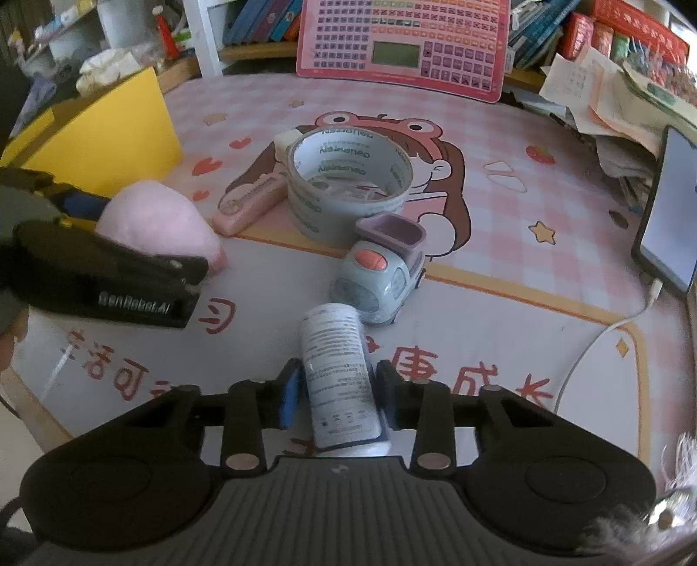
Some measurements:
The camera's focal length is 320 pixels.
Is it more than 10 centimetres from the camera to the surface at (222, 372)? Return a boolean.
True

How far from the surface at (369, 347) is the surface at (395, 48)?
43.5 centimetres

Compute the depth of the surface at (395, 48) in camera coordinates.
37.3 centimetres

